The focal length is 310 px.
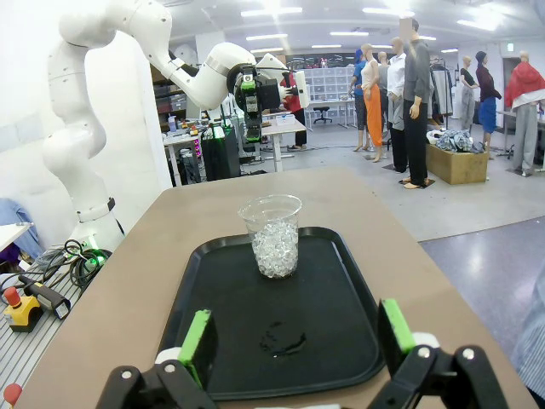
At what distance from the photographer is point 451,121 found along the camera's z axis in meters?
4.861

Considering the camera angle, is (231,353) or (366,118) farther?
(366,118)

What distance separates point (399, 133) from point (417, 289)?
3.717 meters

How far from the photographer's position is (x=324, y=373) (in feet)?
0.897

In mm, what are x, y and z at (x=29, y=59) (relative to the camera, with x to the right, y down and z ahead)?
(-1672, -1091, 1516)

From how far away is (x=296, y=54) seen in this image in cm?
540.6

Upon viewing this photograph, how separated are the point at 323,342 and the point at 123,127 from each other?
1860 millimetres

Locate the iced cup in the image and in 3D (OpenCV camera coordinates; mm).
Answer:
[272,234], at (8, 26, 396)

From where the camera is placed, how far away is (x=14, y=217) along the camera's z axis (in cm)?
180.7

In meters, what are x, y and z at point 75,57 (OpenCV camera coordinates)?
(-0.491, -0.402, 0.618)

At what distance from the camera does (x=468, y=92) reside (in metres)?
4.288

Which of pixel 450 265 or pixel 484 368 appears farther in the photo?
pixel 450 265

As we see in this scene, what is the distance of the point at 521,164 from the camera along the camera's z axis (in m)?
3.152

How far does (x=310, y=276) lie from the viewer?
16.85 inches

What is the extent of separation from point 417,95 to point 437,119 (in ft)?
5.645

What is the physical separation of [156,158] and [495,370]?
198.6cm

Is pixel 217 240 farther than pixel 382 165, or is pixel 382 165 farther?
pixel 382 165

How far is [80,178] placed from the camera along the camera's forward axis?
2.341 ft
